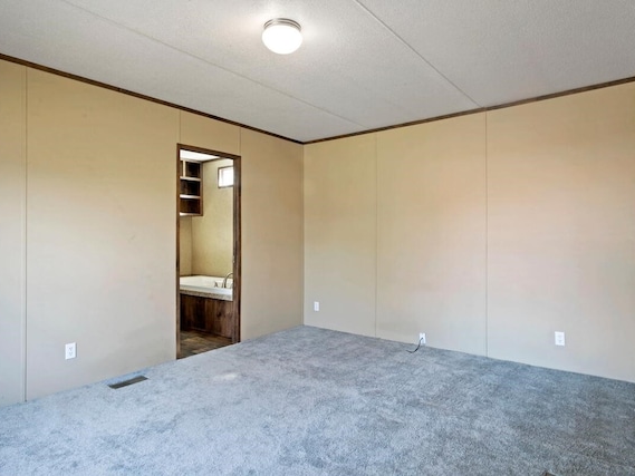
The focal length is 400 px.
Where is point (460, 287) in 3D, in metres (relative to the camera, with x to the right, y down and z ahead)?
(1.49, 0.51, 4.18)

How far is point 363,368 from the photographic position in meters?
3.73

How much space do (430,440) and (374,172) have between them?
317 cm

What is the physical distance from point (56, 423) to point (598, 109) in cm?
476

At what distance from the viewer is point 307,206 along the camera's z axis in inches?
218

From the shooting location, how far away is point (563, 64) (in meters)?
2.99

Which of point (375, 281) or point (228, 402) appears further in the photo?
point (375, 281)

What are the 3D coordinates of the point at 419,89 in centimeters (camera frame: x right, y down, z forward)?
(90, -131, 355)

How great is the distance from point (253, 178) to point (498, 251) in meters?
2.83

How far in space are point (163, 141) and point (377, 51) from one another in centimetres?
223

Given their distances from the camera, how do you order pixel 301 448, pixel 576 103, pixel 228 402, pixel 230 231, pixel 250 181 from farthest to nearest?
pixel 230 231 → pixel 250 181 → pixel 576 103 → pixel 228 402 → pixel 301 448

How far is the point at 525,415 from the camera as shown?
2730 millimetres

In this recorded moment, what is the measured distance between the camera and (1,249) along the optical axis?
2.90m

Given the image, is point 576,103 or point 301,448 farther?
point 576,103

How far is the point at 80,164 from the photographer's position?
10.9ft

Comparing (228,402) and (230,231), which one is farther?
(230,231)

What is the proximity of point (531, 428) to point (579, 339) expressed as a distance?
137 cm

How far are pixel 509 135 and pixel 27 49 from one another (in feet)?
13.1

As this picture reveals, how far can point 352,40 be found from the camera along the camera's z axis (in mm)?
2657

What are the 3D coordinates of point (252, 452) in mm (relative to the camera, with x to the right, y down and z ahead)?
(-367, 1217, 2298)

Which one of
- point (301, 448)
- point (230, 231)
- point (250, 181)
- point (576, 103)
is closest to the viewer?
point (301, 448)

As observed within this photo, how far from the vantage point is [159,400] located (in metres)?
3.01

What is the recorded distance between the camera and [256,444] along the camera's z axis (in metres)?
2.38
